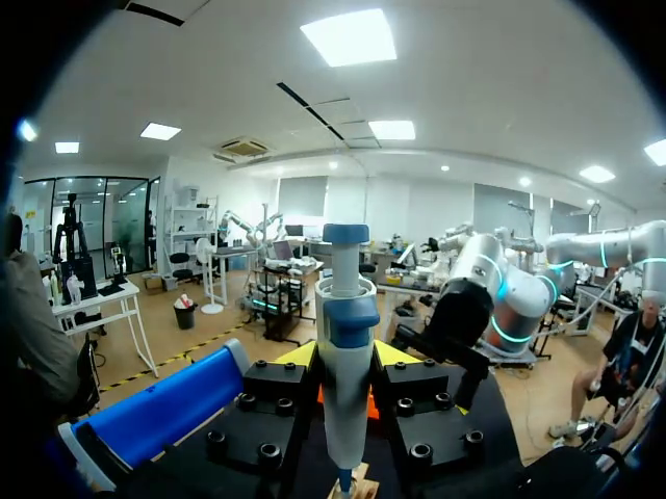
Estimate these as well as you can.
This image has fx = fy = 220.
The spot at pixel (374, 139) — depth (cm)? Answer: 318.7 centimetres
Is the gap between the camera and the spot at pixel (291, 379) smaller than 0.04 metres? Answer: no
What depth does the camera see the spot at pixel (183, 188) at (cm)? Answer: 347.6 centimetres
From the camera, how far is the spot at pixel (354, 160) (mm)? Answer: 4141 millimetres
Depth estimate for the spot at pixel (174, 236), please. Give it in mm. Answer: 3457 millimetres
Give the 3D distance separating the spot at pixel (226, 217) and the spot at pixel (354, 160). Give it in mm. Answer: 2816 millimetres
